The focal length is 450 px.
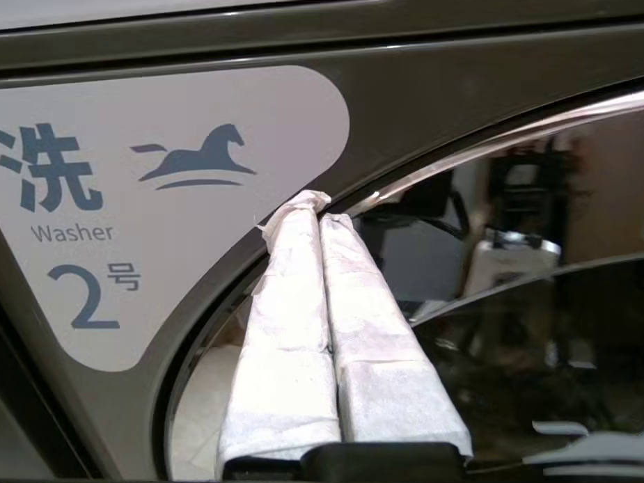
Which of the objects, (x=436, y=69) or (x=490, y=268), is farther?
(x=490, y=268)

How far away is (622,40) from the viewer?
0.15 m

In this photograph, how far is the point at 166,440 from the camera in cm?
28.0

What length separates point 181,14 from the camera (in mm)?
152

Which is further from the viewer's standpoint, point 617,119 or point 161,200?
point 161,200

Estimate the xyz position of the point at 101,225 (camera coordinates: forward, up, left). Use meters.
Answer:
(0.193, 0.007, 0.099)

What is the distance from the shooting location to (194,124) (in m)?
0.17

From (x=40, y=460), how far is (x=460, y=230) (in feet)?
1.14

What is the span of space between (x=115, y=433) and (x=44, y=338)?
8.5cm

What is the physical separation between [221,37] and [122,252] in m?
0.11

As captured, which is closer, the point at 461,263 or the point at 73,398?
the point at 461,263

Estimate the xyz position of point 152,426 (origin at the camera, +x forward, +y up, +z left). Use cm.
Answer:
(27.3, -11.7, 10.8)

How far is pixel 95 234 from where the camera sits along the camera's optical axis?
7.71 inches

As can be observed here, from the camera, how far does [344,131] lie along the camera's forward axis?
172 millimetres

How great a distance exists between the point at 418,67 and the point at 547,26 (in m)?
0.04

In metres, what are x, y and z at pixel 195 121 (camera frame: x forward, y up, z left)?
(0.171, 0.047, 0.049)

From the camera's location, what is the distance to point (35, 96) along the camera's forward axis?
159mm

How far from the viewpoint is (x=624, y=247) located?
186 millimetres

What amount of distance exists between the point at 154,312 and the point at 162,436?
106 mm

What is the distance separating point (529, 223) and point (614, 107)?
0.154 feet

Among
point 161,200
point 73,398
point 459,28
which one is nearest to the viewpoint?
point 459,28

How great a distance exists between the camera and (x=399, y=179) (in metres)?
0.18

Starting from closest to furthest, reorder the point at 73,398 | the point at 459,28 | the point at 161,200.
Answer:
the point at 459,28, the point at 161,200, the point at 73,398
